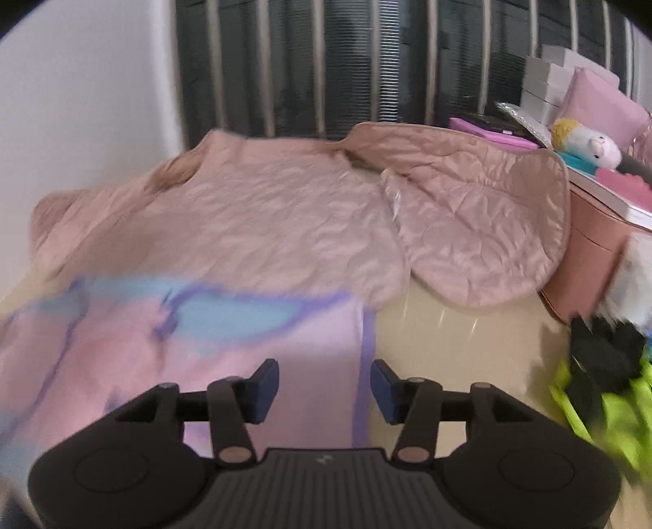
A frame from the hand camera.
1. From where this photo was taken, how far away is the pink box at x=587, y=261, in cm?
21.7 cm.
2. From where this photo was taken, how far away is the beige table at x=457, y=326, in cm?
26.6 cm.
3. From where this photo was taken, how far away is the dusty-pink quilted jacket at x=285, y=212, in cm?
44.2 cm.
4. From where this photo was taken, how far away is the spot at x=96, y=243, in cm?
39.5 cm.
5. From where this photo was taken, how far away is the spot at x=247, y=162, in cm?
66.0 cm.
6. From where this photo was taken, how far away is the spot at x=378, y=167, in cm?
57.4 cm.
